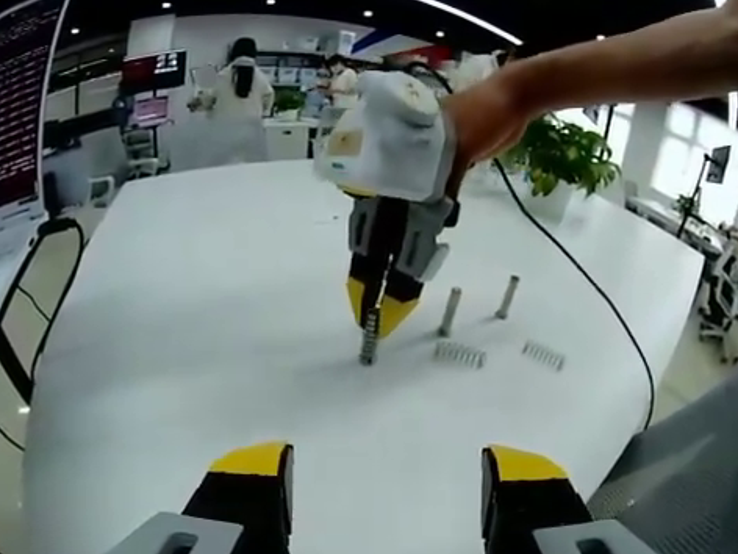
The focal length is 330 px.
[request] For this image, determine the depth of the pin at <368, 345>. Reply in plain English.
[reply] Along the camera's viewing axis, the pin at <368, 345> is 0.294 meters out.
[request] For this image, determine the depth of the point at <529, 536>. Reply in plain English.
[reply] Along the camera's viewing axis, the point at <529, 536> is 0.049 meters out.
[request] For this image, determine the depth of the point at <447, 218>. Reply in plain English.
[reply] Along the camera's viewing axis, the point at <447, 218> is 0.228 meters out.
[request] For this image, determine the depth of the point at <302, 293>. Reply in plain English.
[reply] Along the camera's viewing axis, the point at <302, 293> is 0.399 meters out.
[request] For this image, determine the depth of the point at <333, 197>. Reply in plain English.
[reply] Along the camera's viewing axis, the point at <333, 197> is 0.754 meters out.
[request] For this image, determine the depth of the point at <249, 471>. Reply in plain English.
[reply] Along the camera's viewing axis, the point at <249, 471> is 0.078 meters out.
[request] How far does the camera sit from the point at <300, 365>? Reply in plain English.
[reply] The point at <300, 365> sits 0.296 meters from the camera.
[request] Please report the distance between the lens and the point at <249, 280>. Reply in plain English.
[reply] From the lens, the point at <249, 280> is about 0.412 meters away.
